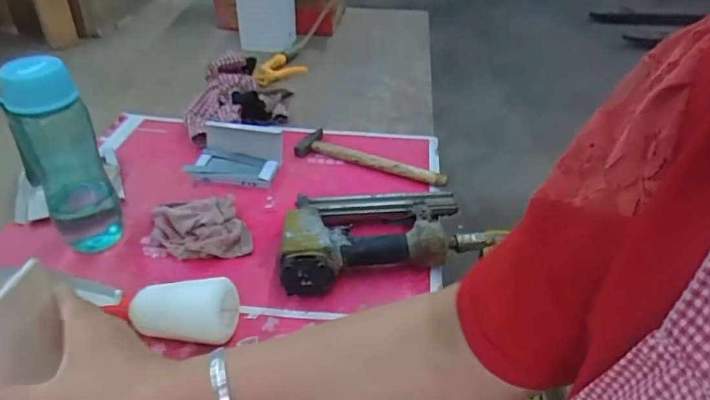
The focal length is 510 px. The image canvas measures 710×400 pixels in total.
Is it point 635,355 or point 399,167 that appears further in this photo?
point 399,167

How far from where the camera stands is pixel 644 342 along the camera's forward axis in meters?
0.217

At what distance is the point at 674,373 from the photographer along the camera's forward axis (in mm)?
200

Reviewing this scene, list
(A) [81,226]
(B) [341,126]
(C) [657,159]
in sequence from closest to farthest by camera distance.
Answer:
(C) [657,159], (A) [81,226], (B) [341,126]

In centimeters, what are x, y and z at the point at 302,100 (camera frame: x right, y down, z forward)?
(-10.2, -19.6, 100.7)

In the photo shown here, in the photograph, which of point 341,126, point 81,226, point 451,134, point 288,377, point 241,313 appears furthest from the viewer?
point 451,134

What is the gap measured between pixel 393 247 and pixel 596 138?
366 millimetres

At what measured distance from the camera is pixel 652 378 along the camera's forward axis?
211 mm

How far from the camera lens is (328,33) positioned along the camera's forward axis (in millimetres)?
1292

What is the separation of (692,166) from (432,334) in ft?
0.659

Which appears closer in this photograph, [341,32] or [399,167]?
[399,167]

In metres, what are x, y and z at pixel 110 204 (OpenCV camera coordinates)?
(-0.313, 0.006, 0.657)

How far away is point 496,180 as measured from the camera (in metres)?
2.098

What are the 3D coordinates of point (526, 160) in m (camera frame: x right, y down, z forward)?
(0.739, -0.169, 2.208)

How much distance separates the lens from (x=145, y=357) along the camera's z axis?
39.1 centimetres

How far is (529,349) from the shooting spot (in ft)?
0.945

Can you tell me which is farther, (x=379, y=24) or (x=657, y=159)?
(x=379, y=24)

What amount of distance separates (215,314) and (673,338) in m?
0.409

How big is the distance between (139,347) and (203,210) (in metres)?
0.289

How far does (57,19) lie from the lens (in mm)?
1174

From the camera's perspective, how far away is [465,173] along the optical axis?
80.19 inches

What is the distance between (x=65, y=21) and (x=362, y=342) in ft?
3.916

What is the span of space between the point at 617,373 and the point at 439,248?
0.361m
